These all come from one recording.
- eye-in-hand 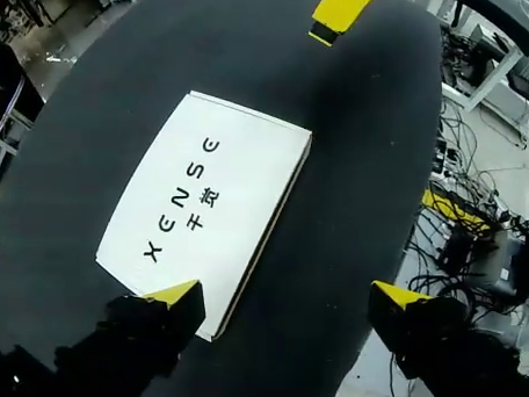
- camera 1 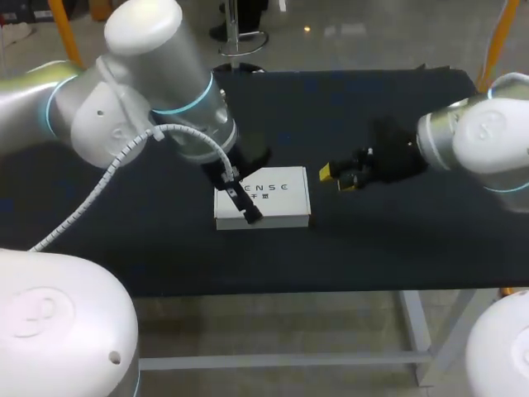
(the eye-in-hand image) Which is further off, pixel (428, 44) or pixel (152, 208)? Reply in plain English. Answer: Probably pixel (428, 44).
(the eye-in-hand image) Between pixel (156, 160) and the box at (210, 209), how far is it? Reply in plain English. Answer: That's roughly 3.0 inches.
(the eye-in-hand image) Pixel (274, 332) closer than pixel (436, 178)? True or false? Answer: True
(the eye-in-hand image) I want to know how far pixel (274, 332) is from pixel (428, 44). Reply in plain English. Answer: It comes to 18.9 inches.
